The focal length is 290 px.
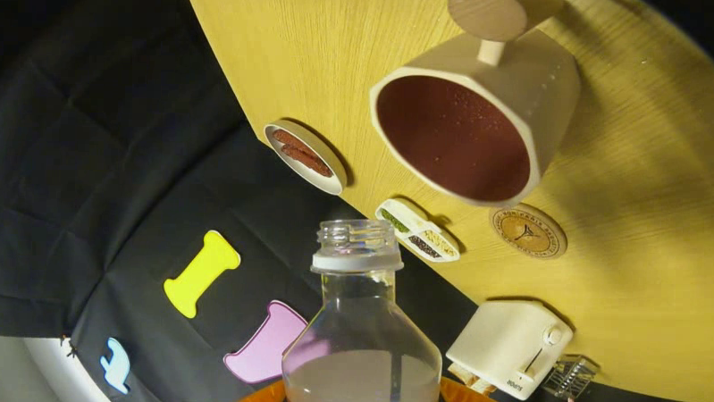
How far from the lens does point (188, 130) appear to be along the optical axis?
2.866 ft

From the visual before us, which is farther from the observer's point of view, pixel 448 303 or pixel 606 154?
pixel 448 303

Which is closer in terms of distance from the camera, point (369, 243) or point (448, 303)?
point (369, 243)

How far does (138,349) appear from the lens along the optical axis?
2.263 ft

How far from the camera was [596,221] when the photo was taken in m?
0.193

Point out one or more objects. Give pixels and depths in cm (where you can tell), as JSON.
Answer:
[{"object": "oblong divided dish", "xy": [417, 230], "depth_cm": 51.3}, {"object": "yellow wooden table", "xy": [665, 221]}, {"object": "small round dish", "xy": [306, 156], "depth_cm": 58.4}, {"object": "white toaster", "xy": [511, 347], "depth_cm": 31.6}, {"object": "cream cup", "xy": [482, 110]}, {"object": "round brown coaster", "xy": [528, 231], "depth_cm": 28.3}]

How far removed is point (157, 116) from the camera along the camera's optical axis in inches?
29.56

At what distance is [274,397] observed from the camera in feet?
0.314

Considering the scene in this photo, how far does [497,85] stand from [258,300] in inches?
31.33

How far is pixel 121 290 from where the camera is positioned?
31.15 inches

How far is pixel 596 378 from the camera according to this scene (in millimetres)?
398

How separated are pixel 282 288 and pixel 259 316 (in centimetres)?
11.5

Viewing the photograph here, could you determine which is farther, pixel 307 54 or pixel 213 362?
pixel 213 362

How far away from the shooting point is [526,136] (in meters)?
0.097

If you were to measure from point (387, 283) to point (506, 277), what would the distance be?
0.419 m

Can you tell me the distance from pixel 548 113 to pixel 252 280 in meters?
0.806

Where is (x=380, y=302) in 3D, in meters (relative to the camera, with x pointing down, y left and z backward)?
(0.041, -0.008, -0.097)

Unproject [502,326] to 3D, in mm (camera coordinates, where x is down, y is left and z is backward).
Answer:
(210, -226, -369)
